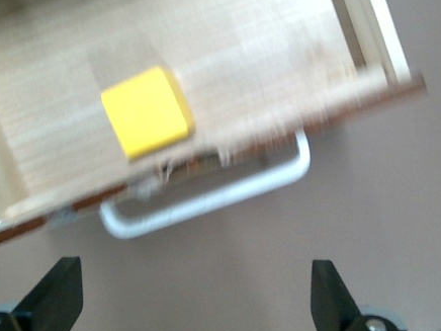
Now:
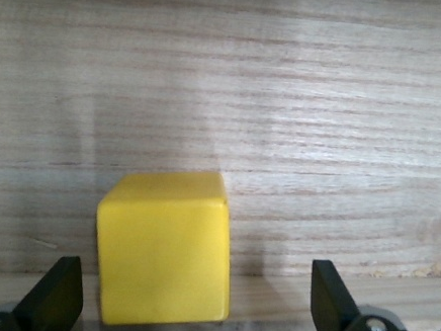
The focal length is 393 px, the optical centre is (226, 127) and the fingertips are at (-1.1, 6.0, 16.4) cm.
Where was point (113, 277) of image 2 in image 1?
[121, 130]
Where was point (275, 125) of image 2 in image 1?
[189, 29]
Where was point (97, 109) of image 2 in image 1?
[92, 64]
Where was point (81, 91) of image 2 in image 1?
[79, 58]
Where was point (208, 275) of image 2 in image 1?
[169, 110]
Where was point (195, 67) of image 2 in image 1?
[132, 18]
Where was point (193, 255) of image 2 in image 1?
[156, 102]
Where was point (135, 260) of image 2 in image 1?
[127, 116]
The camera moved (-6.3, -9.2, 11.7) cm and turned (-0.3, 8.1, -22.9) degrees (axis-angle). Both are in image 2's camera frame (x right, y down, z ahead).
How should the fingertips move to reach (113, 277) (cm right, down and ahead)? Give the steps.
Match in image 1: (121, 130)
Lens distortion: small
Without the rotation = (121, 130) rotated by (0.3, -8.1, 22.9) degrees = (68, 74)
Shift in y = 74 - 277 = -203 px
Pixels from centre = 74 - 127 = -53 px
Depth = (focal length * move down - pixels from centre * move ahead) / shift = (393 * (-9.2) - (-53) * 11.7) / (-203) = (-3615.6 - (-620.1)) / (-203) = -2995.5 / (-203) = 14.8 cm
Right of the camera = (x - centre x) * depth / focal length = (113 - 226) * 14.8 / 393 = -4.3 cm
Down from the camera = (y - centre y) * depth / focal length = (277 - 127) * 14.8 / 393 = 5.6 cm
From the fingertips = (right, down, depth) - fingertips = (-4.3, 5.6, 14.8) - (-1.1, 6.0, 16.4) = (-3.2, -0.4, -1.6) cm
Would the fingertips close on that exact spot? maybe
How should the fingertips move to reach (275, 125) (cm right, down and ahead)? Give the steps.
Match in image 1: (189, 29)
Lens distortion: small
Without the rotation = (189, 29) rotated by (0.3, -8.1, 22.9) degrees = (176, 7)
Shift in y = 7 - 125 = -118 px
Pixels from centre = 7 - 127 = -120 px
Depth = (focal length * move down - pixels from centre * move ahead) / shift = (393 * (-9.2) - (-120) * 11.7) / (-118) = (-3615.6 - (-1404)) / (-118) = -2211.6 / (-118) = 18.7 cm
Right of the camera = (x - centre x) * depth / focal length = (275 - 226) * 18.7 / 393 = 2.3 cm
Down from the camera = (y - centre y) * depth / focal length = (125 - 127) * 18.7 / 393 = -0.1 cm
From the fingertips = (right, down, depth) - fingertips = (2.3, -0.1, 18.7) - (-1.1, 6.0, 16.4) = (3.4, -6.1, 2.3) cm
Would the fingertips close on that exact spot? no
